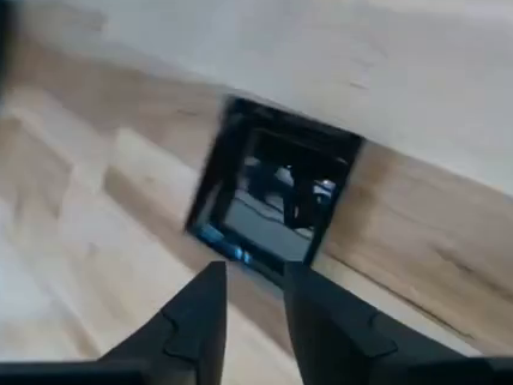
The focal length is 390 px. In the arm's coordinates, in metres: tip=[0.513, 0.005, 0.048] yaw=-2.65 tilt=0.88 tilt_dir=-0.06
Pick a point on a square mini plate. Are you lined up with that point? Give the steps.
Square mini plate: pixel (275, 203)
Where the gripper would land if it went straight down: (343, 267)
Gap right in the picture ≈ -0.028 m
Gap up in the picture ≈ 0.025 m
Picture right, in the arm's axes = (cos(yaw), sin(yaw)) = (cos(-2.65), sin(-2.65)) = (-0.882, -0.472)
Picture up, in the arm's axes = (-sin(yaw), cos(yaw)) = (0.472, -0.882)
Move = gap right × picture right + gap up × picture up = -0.028 × (-0.882, -0.472) + 0.025 × (0.472, -0.882) = (0.036, -0.009) m
Target = tip + move = (0.513, 0.005) + (0.036, -0.009) = (0.549, -0.004) m
Length of the move = √(0.036² + (-0.009)²) = 0.037 m
Lined up (within 0.02 m)? 0.037 ≥ 0.02, so no
